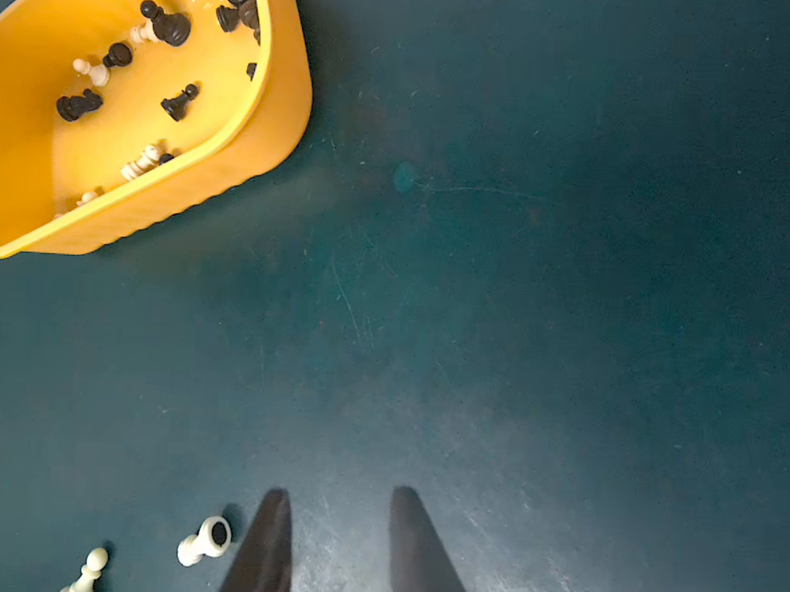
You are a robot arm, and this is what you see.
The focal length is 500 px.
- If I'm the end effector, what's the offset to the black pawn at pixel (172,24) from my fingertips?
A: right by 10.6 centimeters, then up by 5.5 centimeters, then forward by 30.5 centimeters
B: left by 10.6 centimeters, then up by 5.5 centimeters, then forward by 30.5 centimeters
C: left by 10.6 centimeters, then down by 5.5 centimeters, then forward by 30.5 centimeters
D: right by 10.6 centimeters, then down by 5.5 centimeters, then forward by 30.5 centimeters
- B
